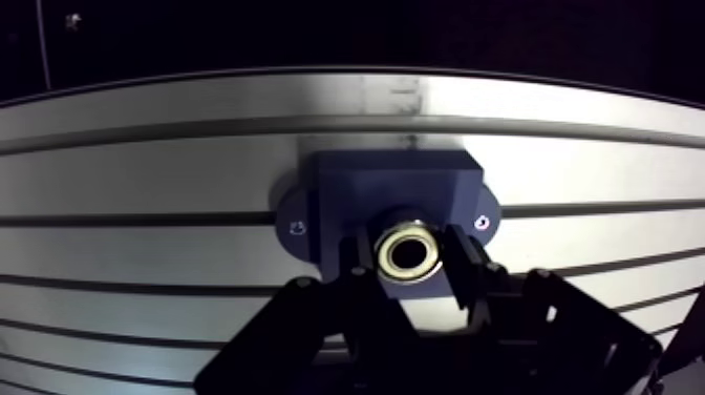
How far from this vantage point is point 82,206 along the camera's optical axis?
0.20 metres

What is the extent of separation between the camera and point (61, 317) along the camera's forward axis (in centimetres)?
23.9

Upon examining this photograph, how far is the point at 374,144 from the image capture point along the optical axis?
0.19 meters

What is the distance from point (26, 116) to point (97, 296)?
5.00 inches

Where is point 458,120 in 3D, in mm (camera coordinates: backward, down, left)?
(-193, -41, -61)

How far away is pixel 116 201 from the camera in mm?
198

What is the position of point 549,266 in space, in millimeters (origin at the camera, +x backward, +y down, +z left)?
(-236, 42, -139)

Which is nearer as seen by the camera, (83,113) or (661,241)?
(83,113)

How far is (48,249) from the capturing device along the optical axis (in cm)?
21.1

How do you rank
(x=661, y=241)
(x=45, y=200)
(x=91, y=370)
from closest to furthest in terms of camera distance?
(x=45, y=200) → (x=661, y=241) → (x=91, y=370)

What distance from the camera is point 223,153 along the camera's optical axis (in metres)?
0.19

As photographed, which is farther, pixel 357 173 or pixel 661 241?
pixel 661 241

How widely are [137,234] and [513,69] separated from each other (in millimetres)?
220

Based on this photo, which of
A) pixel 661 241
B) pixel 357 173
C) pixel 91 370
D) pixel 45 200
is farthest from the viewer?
pixel 91 370

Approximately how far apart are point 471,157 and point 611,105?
0.10 m

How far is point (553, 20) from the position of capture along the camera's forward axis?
167 millimetres

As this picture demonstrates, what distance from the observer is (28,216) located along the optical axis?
20.6 cm

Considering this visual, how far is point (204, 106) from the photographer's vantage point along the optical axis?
0.18 m

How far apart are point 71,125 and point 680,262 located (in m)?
0.45

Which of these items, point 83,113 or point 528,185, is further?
point 528,185

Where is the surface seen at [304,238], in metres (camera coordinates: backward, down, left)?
(-0.202, 0.019, 0.016)

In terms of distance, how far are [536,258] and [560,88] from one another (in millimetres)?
108

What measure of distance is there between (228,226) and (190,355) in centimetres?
11.7
